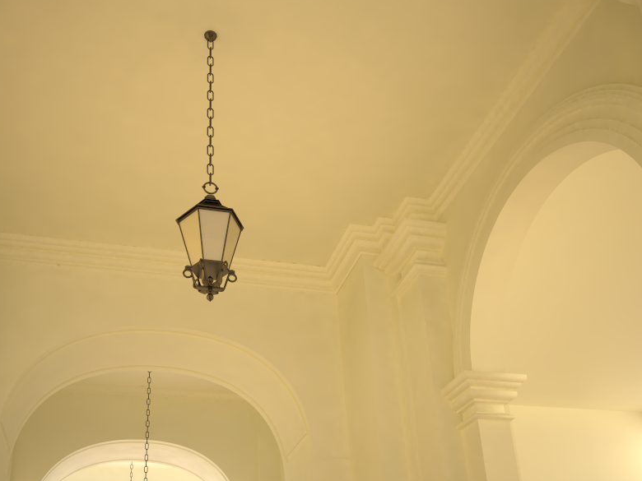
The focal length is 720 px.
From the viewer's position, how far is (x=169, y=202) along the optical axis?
27.4ft

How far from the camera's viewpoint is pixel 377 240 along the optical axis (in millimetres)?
9036

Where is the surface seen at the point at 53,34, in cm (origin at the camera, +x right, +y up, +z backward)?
(-223, 168, -638)

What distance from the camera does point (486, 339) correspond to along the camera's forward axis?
7241 millimetres

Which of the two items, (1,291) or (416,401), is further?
(1,291)

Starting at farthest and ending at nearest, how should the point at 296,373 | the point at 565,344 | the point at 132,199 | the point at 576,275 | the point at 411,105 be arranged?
the point at 565,344, the point at 576,275, the point at 296,373, the point at 132,199, the point at 411,105

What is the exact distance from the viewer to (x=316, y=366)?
29.8 ft

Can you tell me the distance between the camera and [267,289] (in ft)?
31.1

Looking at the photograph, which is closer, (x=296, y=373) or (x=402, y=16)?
(x=402, y=16)

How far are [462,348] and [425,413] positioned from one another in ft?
2.57

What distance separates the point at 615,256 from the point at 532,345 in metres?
2.84

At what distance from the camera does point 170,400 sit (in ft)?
42.3

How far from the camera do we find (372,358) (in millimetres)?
8206

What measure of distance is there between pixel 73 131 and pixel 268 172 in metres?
2.01

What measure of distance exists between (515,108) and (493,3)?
3.63 feet

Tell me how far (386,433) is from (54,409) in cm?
704

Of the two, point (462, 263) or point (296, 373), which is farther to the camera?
point (296, 373)

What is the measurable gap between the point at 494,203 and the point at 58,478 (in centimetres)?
951

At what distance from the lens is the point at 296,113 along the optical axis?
733 centimetres

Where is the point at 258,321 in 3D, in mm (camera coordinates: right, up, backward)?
(-805, -1031, -9180)

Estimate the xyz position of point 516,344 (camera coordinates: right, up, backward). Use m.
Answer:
(3.37, -1.77, -12.39)

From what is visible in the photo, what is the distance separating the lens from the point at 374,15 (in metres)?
6.45

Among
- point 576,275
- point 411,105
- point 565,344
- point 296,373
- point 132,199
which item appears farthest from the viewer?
point 565,344
